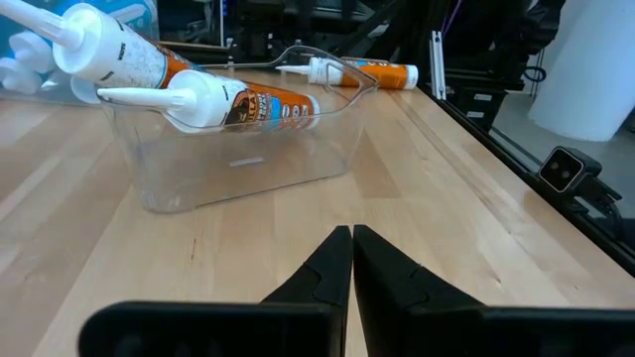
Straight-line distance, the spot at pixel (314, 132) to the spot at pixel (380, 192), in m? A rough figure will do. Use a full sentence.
The distance from the spot at pixel (314, 132) to the spot at pixel (380, 192) is 0.11 metres.
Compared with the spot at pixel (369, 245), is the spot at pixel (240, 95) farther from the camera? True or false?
true
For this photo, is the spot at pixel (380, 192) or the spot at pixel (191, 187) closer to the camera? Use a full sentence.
Of the spot at pixel (191, 187) and the spot at pixel (380, 192), the one nearer the lens is the spot at pixel (191, 187).
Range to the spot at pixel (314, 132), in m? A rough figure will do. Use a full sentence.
The camera is separated from the spot at pixel (314, 132) by 0.32 metres.
